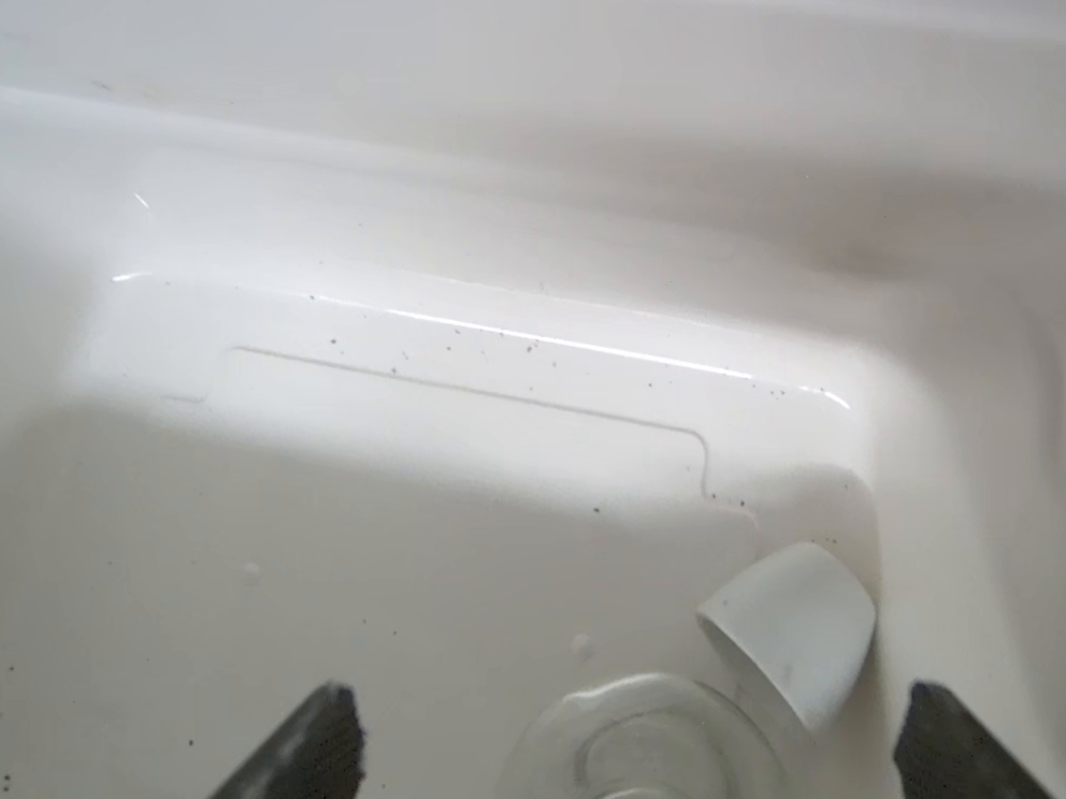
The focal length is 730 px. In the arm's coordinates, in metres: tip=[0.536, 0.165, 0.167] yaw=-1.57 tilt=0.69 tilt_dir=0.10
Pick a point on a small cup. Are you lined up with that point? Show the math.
Small cup: at (788, 621)
Spot straight below the gripper: (659, 598)
Gap right in the image ~ 0.038 m
Gap up in the image ~ -0.004 m
Image right, in the arm's axes = (cos(yaw), sin(yaw)) = (cos(-1.57), sin(-1.57)) = (0.001, -1.000)
Image up, in the arm's axes = (-sin(yaw), cos(yaw)) = (1.000, 0.001)
Move = gap right * image right + gap up * image up = 0.038 * (0.001, -1.000) + (-0.004) * (1.000, 0.001) = (-0.004, -0.038) m
Goal = tip + move = (0.536, 0.165) + (-0.004, -0.038) = (0.532, 0.127) m
Distance to move = sqrt((-0.004)**2 + (-0.038)**2) = 0.038 m
Lined up (within 0.02 m)? 0.038 >= 0.02, so no
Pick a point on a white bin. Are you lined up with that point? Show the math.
White bin: at (287, 263)
Spot straight below the gripper: (659, 598)
Gap right in the image ~ -0.127 m
Gap up in the image ~ 0.104 m
Image right, in the arm's axes = (cos(yaw), sin(yaw)) = (cos(-1.57), sin(-1.57)) = (0.001, -1.000)
Image up, in the arm's axes = (-sin(yaw), cos(yaw)) = (1.000, 0.001)
Move = gap right * image right + gap up * image up = -0.127 * (0.001, -1.000) + 0.104 * (1.000, 0.001) = (0.104, 0.127) m
Goal = tip + move = (0.536, 0.165) + (0.104, 0.127) = (0.640, 0.292) m
Distance to move = sqrt(0.104**2 + 0.127**2) = 0.164 m
Lined up (within 0.02 m)? 0.164 >= 0.02, so no
